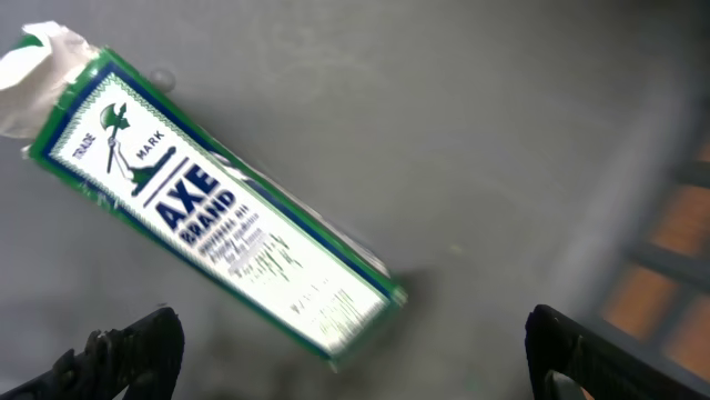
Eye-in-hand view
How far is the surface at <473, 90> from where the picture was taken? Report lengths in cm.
12.4 cm

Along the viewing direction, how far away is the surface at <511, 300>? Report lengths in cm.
14.7 cm

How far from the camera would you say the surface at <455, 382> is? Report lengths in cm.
14.9 cm

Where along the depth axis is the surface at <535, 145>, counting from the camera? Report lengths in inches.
5.3 in

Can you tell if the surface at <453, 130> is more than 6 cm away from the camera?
yes

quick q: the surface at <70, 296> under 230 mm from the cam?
yes

